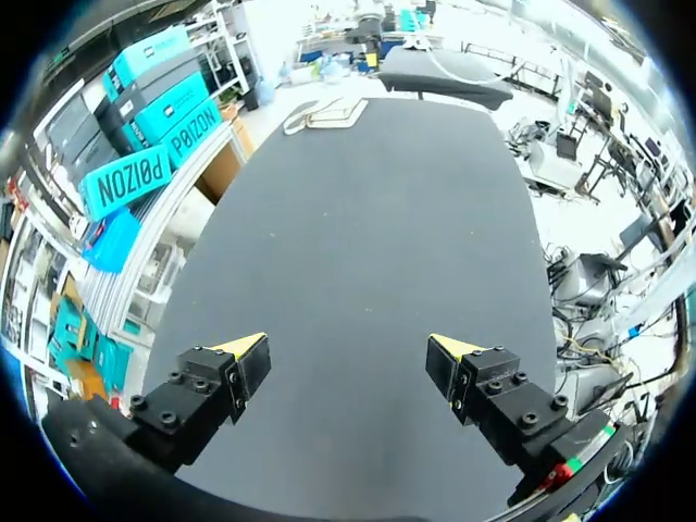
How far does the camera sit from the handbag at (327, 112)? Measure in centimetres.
59.5 cm.
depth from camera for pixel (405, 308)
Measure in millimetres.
303 mm.
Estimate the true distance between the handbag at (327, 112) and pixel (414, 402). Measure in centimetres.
73.2 cm.
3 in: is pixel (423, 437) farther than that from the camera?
Yes.
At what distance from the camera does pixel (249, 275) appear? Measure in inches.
14.4 in.
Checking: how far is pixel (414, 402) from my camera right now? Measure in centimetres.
23.7 cm.
